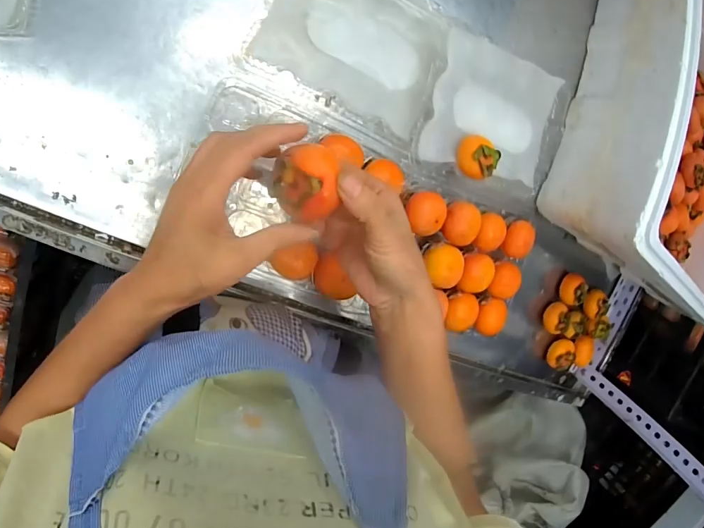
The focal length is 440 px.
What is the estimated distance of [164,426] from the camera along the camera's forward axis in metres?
0.212

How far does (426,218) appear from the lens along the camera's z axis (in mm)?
439

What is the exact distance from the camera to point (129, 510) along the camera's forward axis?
156 mm

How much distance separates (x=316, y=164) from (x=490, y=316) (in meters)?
0.370

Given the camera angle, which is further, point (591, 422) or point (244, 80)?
point (591, 422)

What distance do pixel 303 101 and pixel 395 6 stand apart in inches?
6.05

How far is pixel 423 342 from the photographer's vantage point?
0.333 metres

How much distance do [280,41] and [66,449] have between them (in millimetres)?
394

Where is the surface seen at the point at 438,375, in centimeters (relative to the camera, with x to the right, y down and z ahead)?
(7.3, 8.9, 34.3)

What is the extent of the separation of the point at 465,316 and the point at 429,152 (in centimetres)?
20.3

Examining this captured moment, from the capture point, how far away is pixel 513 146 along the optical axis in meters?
0.504

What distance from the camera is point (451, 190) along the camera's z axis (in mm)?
502

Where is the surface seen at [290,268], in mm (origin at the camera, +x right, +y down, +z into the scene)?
(-60, 4, 423)

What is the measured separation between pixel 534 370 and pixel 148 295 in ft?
2.037

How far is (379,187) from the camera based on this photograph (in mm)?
298

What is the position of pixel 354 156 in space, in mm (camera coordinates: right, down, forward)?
(4, -103, 415)

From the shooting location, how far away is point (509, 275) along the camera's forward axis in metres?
0.538

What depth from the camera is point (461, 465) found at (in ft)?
1.189

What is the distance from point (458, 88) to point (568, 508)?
33.34 inches
